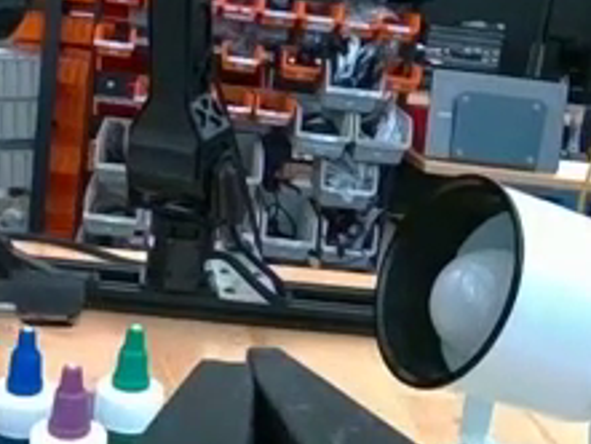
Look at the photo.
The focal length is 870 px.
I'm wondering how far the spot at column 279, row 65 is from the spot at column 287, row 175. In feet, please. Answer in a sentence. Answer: From the spot at column 287, row 175 to the spot at column 279, row 65 it is 1 ft.
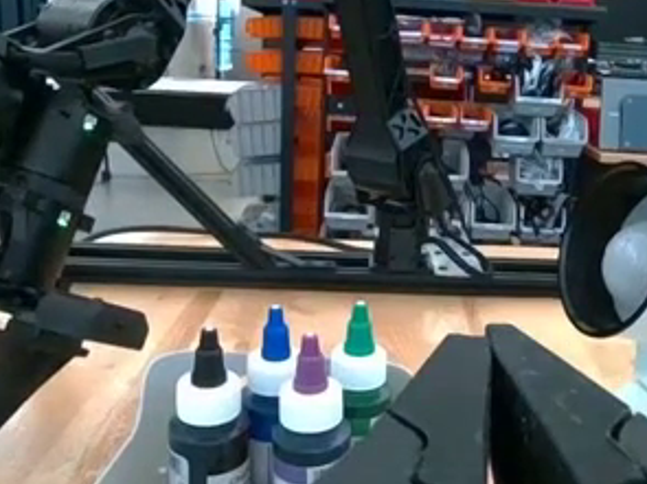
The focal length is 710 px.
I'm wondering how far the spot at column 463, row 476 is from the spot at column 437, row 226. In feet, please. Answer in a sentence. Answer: From the spot at column 437, row 226 to the spot at column 463, row 476 it is 2 ft.
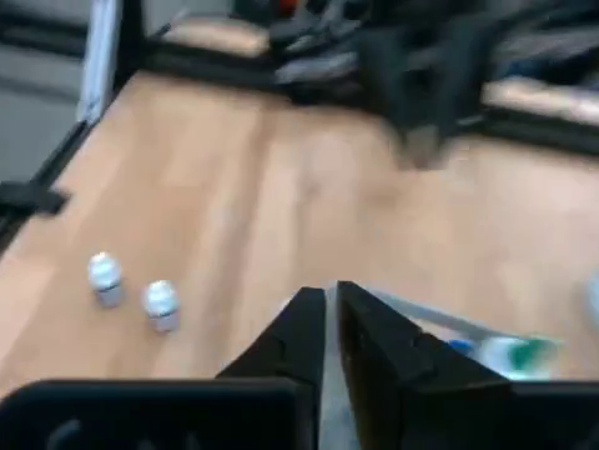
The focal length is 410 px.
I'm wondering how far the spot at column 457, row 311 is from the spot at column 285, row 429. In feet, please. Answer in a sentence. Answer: From the spot at column 285, row 429 to the spot at column 457, row 311 it is 1 ft.
